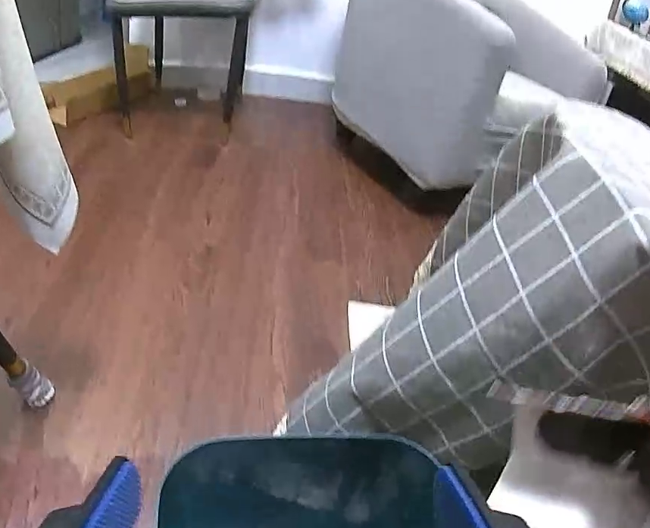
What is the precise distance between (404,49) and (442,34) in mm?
125

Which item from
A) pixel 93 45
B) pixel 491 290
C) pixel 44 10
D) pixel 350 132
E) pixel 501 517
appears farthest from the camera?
pixel 93 45

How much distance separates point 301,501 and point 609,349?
0.322 metres

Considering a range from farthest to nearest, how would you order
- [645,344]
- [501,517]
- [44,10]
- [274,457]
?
1. [44,10]
2. [274,457]
3. [645,344]
4. [501,517]

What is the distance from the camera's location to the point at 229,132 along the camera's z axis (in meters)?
1.359

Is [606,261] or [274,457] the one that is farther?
[274,457]

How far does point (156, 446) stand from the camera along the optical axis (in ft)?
1.911

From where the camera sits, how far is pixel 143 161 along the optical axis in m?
1.160

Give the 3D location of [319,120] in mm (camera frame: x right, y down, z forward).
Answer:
(-13, -497, 1550)

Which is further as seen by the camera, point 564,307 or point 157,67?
point 157,67

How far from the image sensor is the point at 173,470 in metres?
0.290

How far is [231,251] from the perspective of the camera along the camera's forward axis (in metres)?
0.932

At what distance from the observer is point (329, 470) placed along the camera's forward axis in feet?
1.216

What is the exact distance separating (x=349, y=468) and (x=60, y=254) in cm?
76.1

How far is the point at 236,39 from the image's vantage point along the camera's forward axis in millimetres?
1150

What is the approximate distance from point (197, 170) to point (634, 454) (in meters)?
1.167

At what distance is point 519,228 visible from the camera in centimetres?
28.1

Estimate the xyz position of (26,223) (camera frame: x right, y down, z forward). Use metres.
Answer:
(-0.300, -0.053, 0.403)

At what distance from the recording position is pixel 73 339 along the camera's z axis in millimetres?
689

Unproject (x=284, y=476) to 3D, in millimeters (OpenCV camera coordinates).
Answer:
(-34, 183, 372)

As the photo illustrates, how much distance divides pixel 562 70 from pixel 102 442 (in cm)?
152.8

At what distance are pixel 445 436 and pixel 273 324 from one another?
1.683ft

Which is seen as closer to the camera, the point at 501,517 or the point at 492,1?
the point at 501,517
